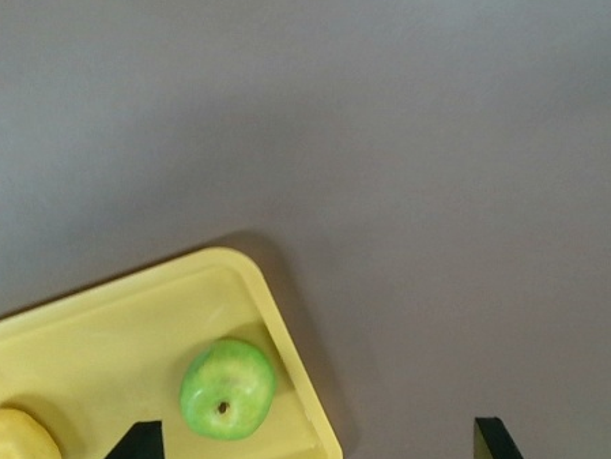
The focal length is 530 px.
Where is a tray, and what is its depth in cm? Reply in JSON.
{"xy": [94, 319], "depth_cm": 45.9}
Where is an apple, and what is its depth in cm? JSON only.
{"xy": [230, 388], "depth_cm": 42.1}
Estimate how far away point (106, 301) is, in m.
0.453
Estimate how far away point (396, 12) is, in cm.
39.0
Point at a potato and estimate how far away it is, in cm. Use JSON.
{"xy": [11, 452], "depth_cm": 45.6}
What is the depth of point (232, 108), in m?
0.410
